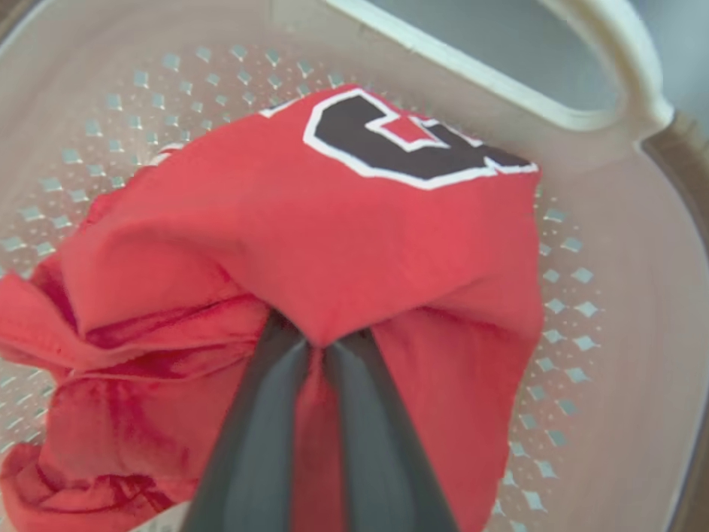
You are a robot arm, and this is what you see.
Operator: Need depth of the spot at pixel (583, 241) from the camera. I need it in inches. Tell me briefly.
Robot: Estimated at 5.3 inches.
Operator: Depth-wise, the spot at pixel (27, 226) or the spot at pixel (695, 305): which comes first? Answer in a sentence.
Robot: The closer one is the spot at pixel (695, 305).
Operator: I need the depth offset of the spot at pixel (121, 144) relative to the spot at pixel (618, 352), please. I need it in inches. Answer in a sentence.
Robot: That's about 1.0 inches.
Operator: how far the spot at pixel (583, 241) from the spot at pixel (695, 305)
I need it in inches. Tell me briefly.
Robot: Best guess: 1.5 inches.
Operator: Work out how far the spot at pixel (121, 144) is from the spot at pixel (618, 352). I need it in inches. Tell me briefly.
Robot: Around 8.2 inches, point to point.
